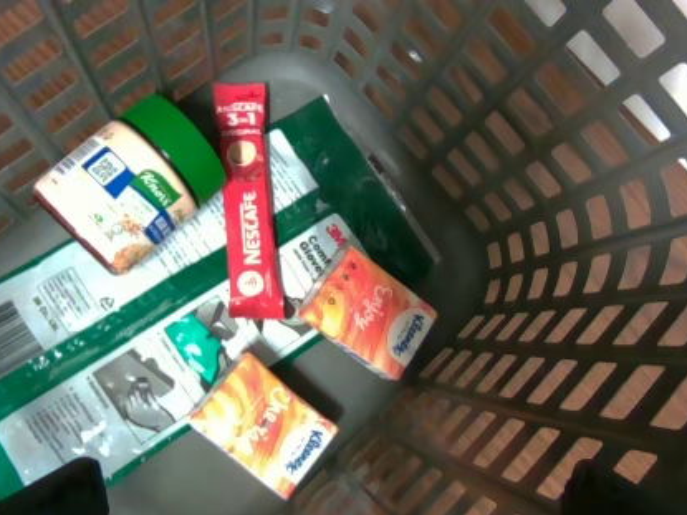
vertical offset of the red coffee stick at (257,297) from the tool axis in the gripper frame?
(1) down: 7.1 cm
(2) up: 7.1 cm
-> 1
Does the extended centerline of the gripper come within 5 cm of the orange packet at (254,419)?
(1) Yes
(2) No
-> 2
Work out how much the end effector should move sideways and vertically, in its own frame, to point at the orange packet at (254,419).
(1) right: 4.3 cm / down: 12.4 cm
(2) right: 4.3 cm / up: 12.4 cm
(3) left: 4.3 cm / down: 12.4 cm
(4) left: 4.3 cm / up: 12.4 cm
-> 3
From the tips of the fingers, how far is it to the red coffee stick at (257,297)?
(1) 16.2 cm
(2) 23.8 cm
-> 2
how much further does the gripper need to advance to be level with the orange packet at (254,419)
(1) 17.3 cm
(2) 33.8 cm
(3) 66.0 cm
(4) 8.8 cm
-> 1
